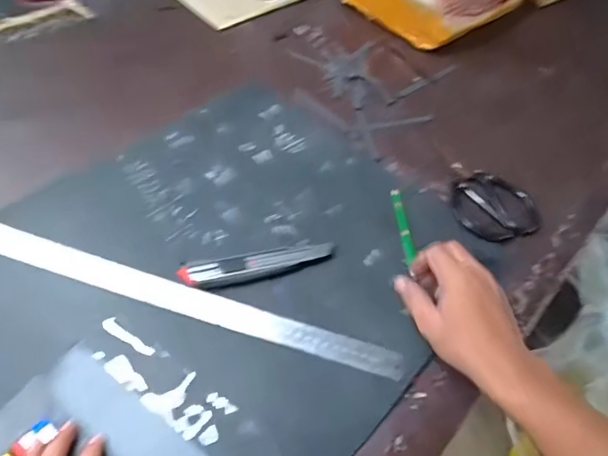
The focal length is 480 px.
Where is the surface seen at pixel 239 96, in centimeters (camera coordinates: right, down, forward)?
(-10.0, -20.6, 75.2)

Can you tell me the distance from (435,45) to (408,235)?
42.1 cm

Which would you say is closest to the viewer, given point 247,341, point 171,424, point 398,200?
point 171,424

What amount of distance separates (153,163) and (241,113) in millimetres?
162

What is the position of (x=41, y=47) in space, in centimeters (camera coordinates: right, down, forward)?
(-43.4, -29.9, 79.5)

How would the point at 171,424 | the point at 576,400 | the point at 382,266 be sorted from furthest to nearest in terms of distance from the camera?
1. the point at 382,266
2. the point at 171,424
3. the point at 576,400

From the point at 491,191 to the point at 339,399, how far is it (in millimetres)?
356

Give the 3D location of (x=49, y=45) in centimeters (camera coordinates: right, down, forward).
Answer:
(-42.3, -30.3, 79.8)

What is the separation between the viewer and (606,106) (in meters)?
0.758

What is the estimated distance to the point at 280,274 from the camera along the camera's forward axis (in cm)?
54.7

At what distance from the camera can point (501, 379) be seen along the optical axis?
0.396 metres

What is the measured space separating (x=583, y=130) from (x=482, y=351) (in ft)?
1.603

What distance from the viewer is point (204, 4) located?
871 millimetres

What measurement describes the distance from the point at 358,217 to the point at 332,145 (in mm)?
135

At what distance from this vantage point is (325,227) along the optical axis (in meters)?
0.587

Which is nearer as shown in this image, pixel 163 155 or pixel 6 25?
pixel 163 155

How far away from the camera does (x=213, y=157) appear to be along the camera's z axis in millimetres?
645

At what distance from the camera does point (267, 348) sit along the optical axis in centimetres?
47.8

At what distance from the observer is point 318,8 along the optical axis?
2.984 ft

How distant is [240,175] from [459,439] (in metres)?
0.892

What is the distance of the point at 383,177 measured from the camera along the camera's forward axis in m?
0.643

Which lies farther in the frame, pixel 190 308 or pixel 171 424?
pixel 190 308

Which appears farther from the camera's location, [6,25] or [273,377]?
[6,25]
